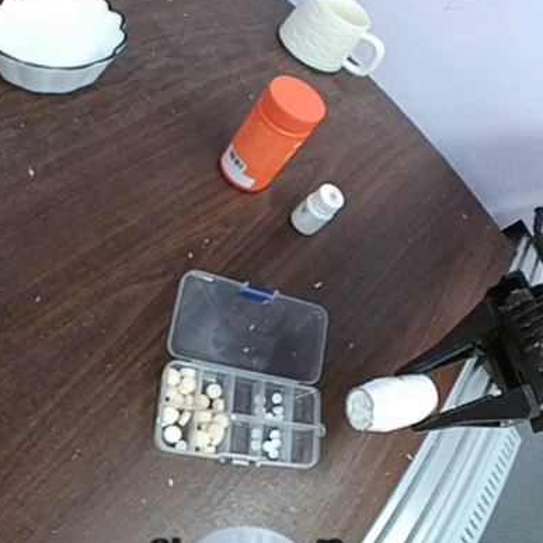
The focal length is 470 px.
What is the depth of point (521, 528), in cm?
44.8
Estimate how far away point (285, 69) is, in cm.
54.3
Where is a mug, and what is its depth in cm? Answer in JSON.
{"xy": [323, 30], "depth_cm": 51.4}
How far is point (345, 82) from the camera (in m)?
0.594
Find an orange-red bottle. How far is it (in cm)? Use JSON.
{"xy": [289, 108], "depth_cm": 34.7}
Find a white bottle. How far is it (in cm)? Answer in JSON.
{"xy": [317, 209], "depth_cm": 42.0}
